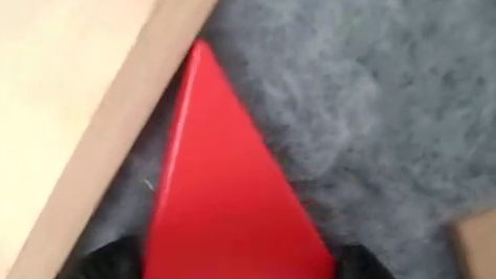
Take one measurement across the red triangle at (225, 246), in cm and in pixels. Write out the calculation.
Physical size ≈ 4.5 cm
Edge pixels: (150, 230), (332, 270)
Size in pixels = √((332 − 150)² + (270 − 230)²) = 186 px
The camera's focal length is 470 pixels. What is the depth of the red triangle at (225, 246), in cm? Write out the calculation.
Depth = focal length × physical size ÷ size in pixels = 470 × 4.5 ÷ 186 = 11.4 cm
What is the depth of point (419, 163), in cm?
11.2
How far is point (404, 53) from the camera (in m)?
0.104
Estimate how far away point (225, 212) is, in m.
0.105
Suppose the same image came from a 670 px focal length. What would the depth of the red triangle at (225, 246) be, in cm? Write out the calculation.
Depth = focal length × physical size ÷ size in pixels = 670 × 4.5 ÷ 186 = 16.2 cm
